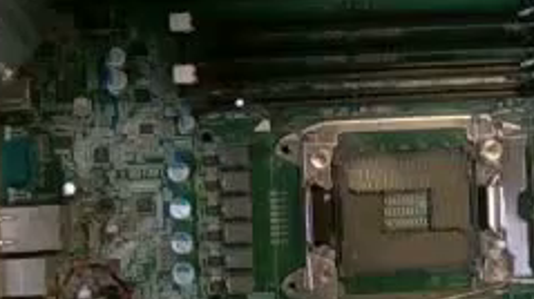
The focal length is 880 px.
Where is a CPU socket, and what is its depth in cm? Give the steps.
Pixel: (412, 197)
Edge pixels: (304, 213), (519, 206)
Span in the image = sqrt((519 - 304)^2 + (213 - 206)^2) = 215 px
Physical span: about 8.5 cm
Depth = focal length * physical span / span in the image = 880 * 8.5 / 215 = 34.8 cm
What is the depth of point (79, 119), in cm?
35.8
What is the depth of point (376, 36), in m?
0.355
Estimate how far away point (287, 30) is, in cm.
35.5
